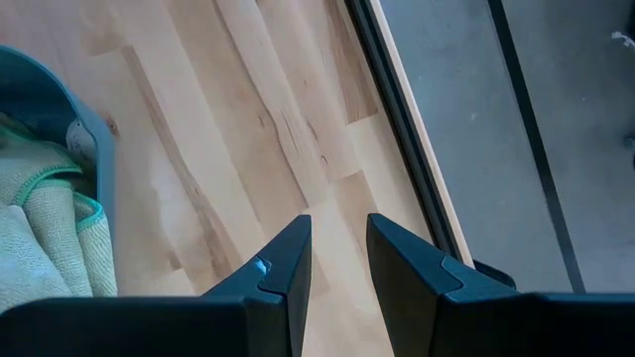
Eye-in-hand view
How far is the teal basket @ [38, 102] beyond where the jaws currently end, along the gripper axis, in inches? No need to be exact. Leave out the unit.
7
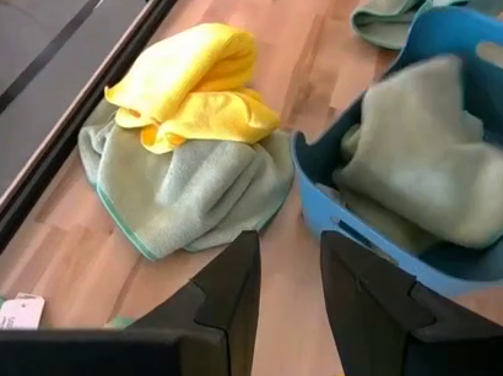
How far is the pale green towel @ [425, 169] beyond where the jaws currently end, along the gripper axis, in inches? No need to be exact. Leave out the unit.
9
